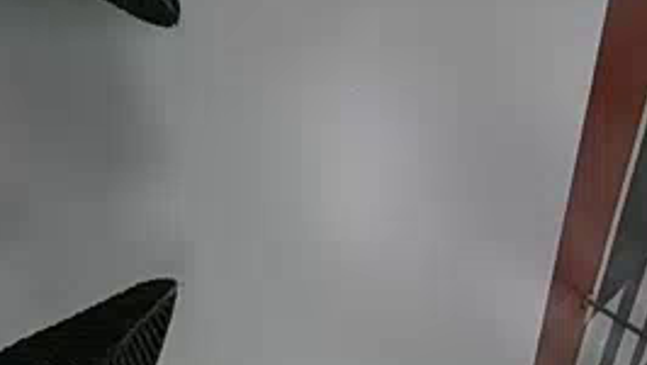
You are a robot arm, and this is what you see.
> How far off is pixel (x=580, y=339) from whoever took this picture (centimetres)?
362
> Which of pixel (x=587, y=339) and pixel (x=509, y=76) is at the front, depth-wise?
pixel (x=509, y=76)
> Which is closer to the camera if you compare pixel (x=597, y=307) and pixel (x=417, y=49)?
pixel (x=417, y=49)
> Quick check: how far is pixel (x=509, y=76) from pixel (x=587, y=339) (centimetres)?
406
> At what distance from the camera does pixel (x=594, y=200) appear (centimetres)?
272
